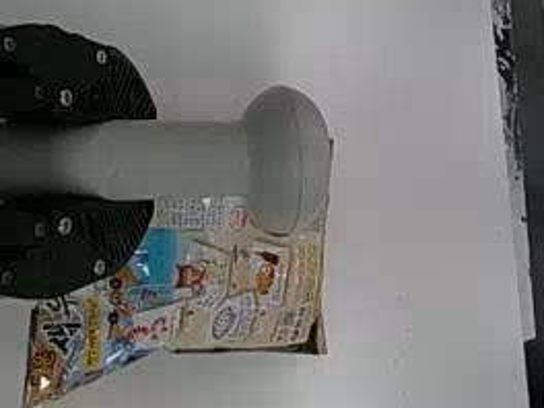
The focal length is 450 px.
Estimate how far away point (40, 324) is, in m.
0.221
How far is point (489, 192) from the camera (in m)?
0.546
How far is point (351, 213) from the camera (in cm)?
42.0
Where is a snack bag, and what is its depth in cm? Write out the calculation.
Location: (213, 289)
Edge pixels: (32, 315), (322, 262)
Apparent size = √((322 - 32)² + (315 - 262)²) = 295 px
Real size ≈ 18.6 cm
Depth = focal length × real size / apparent size = 450 × 18.6 / 295 = 28.4 cm
